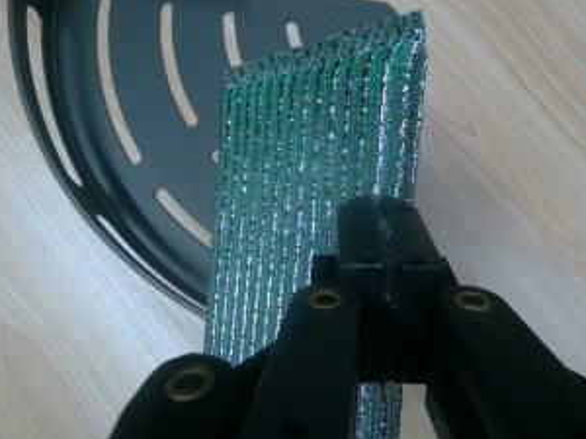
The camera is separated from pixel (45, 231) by 10.2 in.
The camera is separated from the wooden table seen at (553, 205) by 9.7 in.
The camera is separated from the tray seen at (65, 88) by 10.7 in.
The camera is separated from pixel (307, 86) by 5.2 in.
